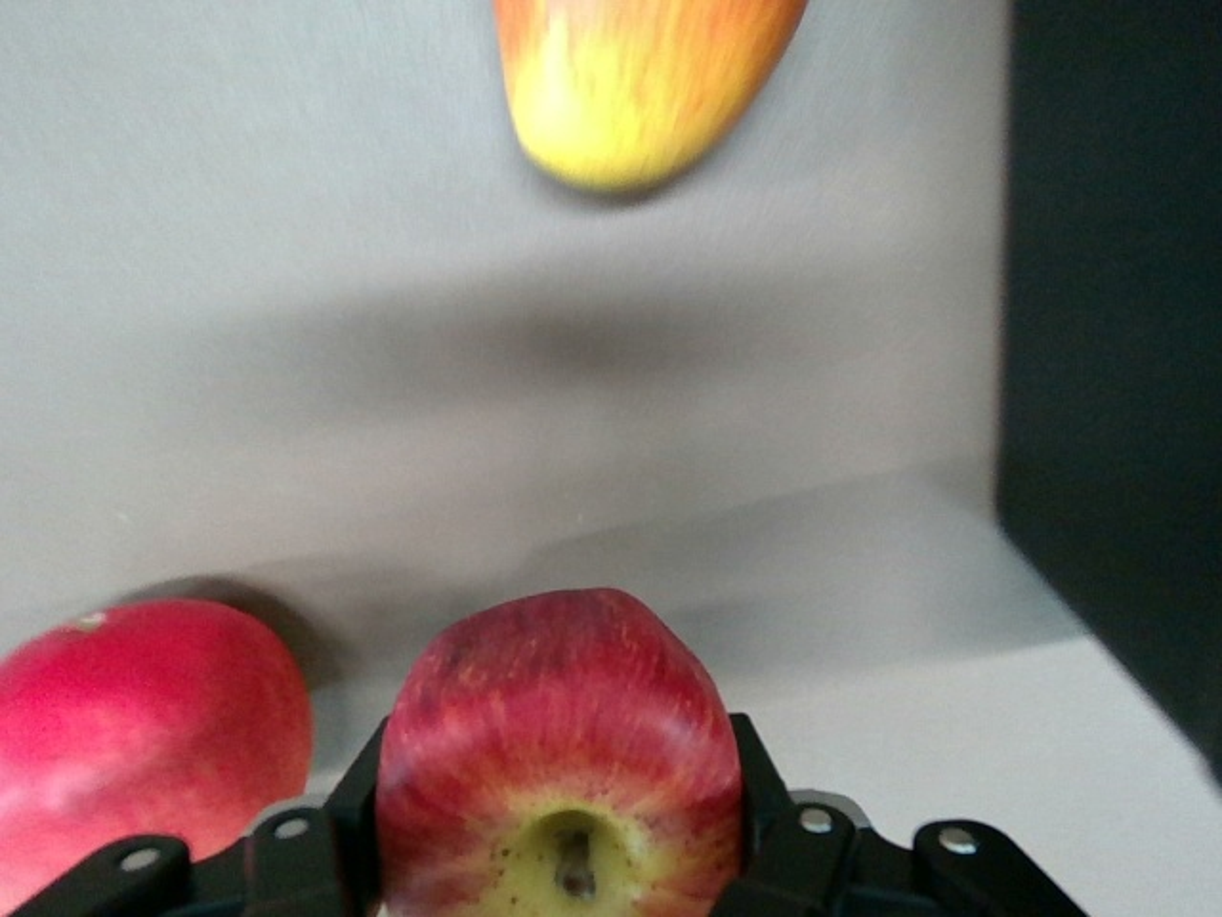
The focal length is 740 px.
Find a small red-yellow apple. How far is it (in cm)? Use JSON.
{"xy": [562, 755], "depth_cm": 12.2}
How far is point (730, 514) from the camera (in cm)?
21.1
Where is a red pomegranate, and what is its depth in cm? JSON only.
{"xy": [134, 736], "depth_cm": 15.7}
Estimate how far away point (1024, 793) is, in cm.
26.4
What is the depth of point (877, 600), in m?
0.226
